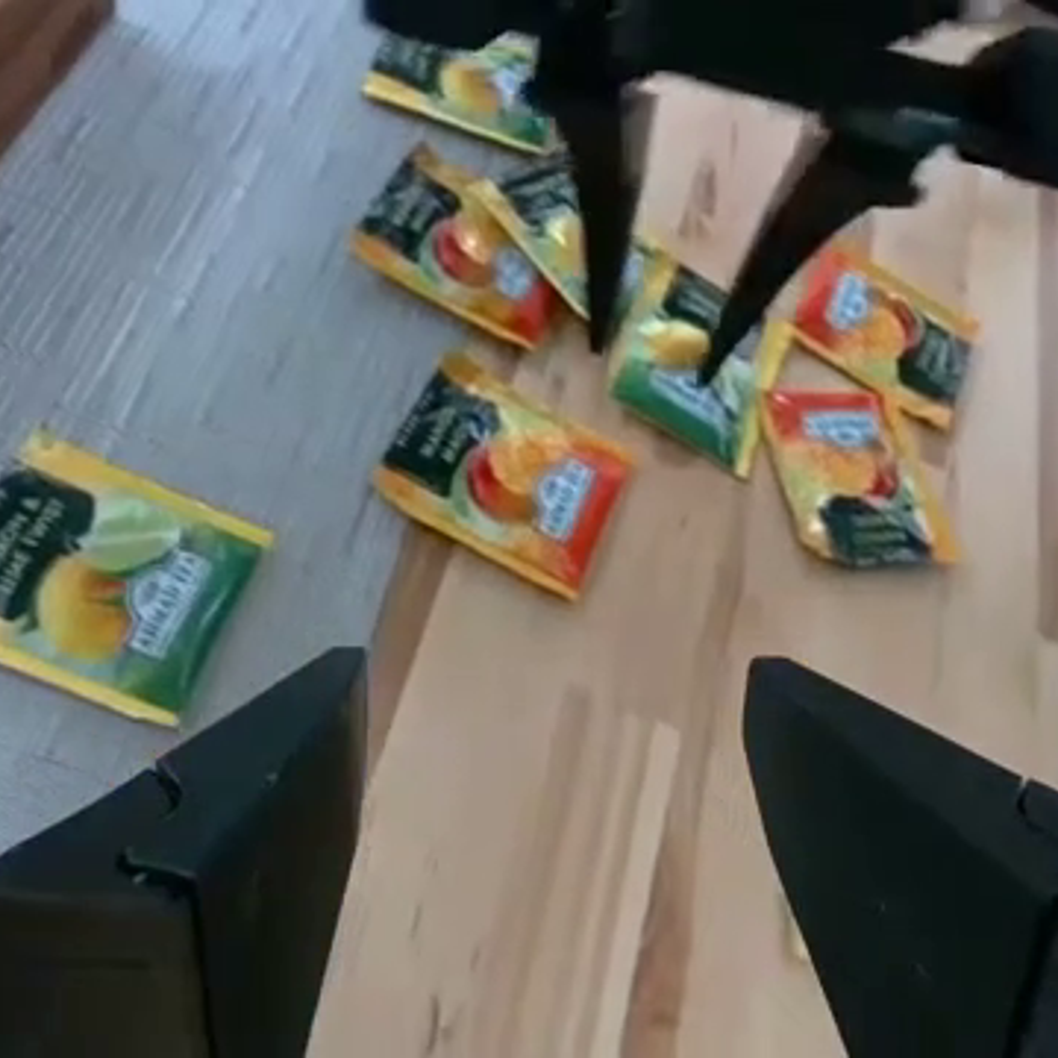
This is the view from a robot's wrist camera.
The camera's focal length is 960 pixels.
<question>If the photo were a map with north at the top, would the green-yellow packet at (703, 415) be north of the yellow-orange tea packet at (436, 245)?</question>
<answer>No</answer>
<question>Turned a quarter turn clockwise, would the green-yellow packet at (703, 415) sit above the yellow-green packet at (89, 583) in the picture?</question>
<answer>No</answer>
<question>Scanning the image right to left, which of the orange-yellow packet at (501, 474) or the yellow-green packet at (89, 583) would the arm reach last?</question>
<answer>The yellow-green packet</answer>
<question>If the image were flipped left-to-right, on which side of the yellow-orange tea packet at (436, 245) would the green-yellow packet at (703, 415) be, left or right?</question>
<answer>Left</answer>
